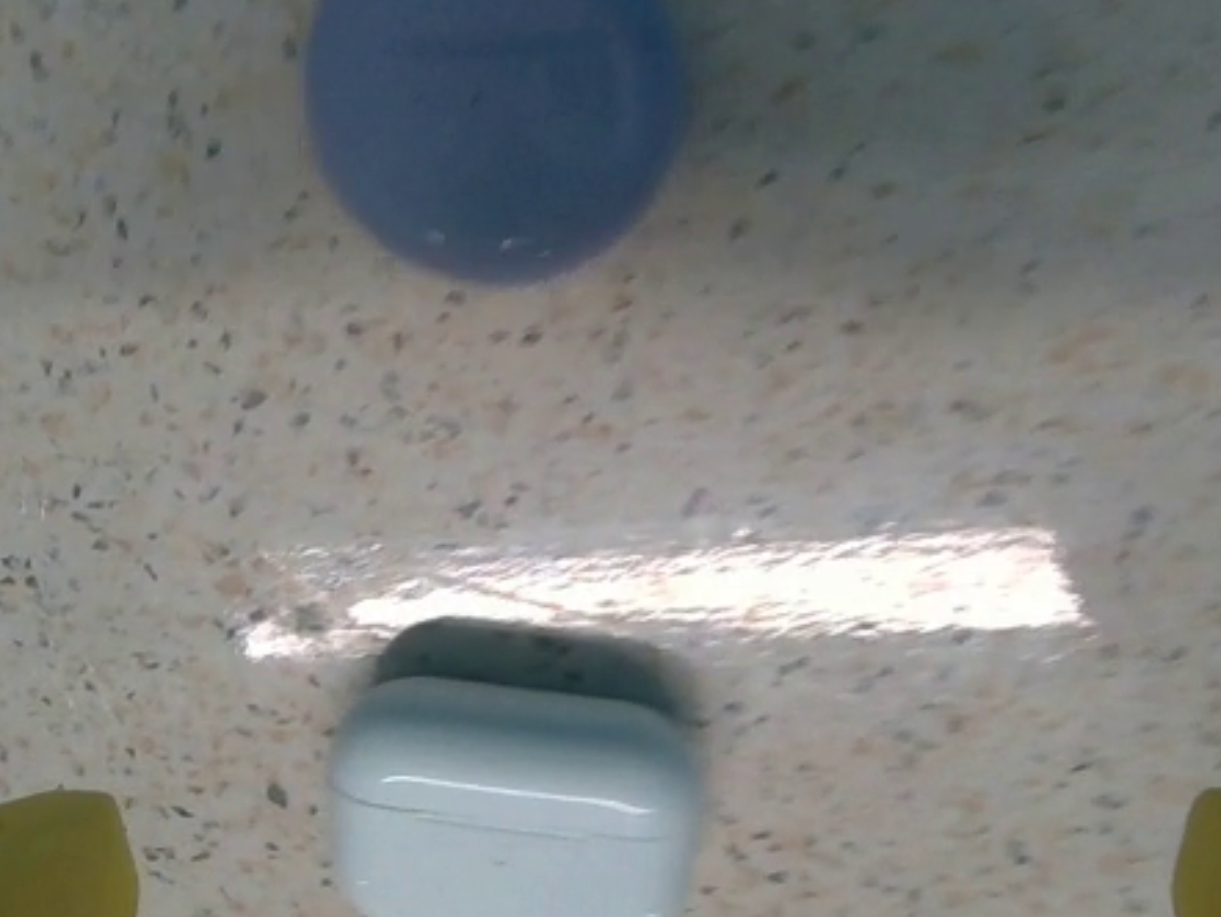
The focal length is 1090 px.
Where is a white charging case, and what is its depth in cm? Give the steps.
Position in the image: (517, 818)
Edge pixels: (336, 795), (698, 840)
Apparent size = sqrt((698 - 336)^2 + (840 - 795)^2) = 365 px
True size ≈ 5.6 cm
Distance = focal length * true size / apparent size = 1090 * 5.6 / 365 = 16.7 cm
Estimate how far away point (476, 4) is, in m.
0.131
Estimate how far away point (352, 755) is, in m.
0.166
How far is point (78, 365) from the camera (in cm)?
16.8
